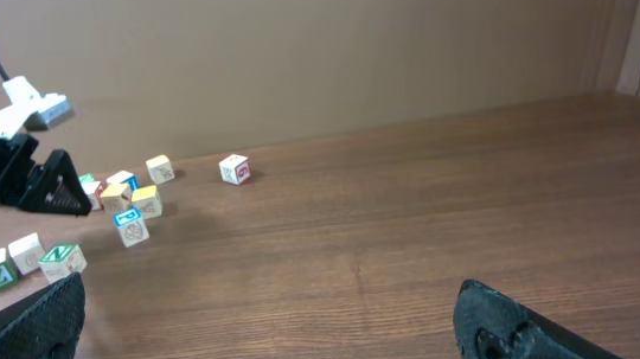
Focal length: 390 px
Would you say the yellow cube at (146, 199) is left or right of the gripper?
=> Left
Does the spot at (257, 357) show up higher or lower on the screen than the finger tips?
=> Lower
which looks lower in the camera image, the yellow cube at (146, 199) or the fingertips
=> The fingertips
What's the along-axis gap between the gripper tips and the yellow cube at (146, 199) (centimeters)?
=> 34 cm
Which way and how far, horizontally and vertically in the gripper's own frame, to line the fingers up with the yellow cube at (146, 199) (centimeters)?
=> Left by 16 cm; down by 18 cm
